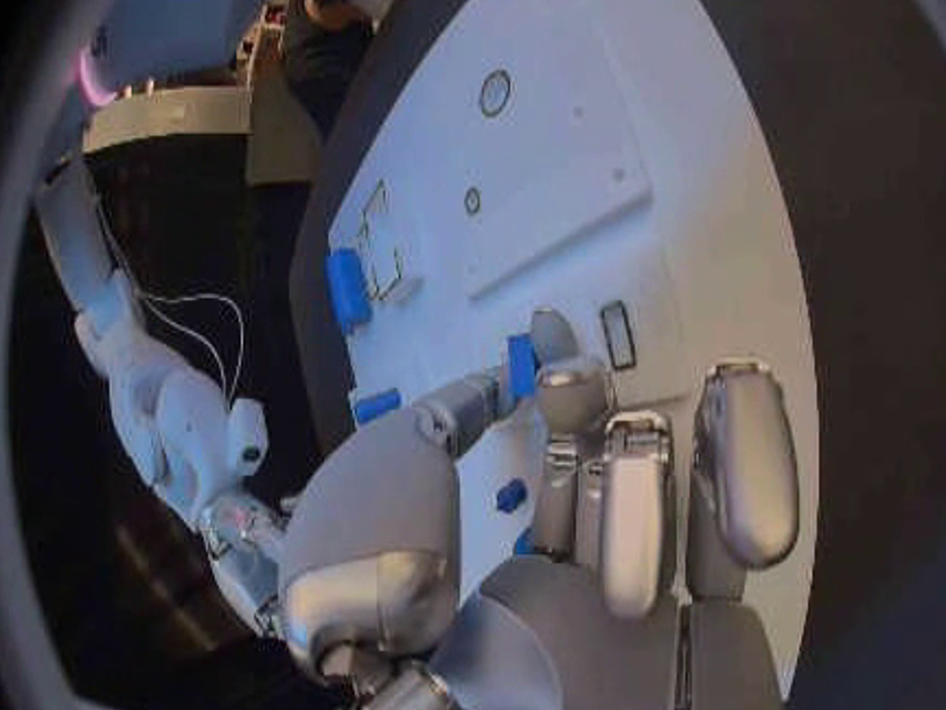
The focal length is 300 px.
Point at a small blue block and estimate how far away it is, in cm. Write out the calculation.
Location: (351, 301)
Edges: (340, 251), (355, 324)
Span in pixels = √((355 - 340)² + (324 - 251)²) = 75 px
True span ≈ 6.0 cm
Distance = focal length × true span / span in pixels = 300 × 6.0 / 75 = 24.0 cm
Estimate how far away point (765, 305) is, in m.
0.089
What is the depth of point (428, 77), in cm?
16.5
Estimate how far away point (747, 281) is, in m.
0.092
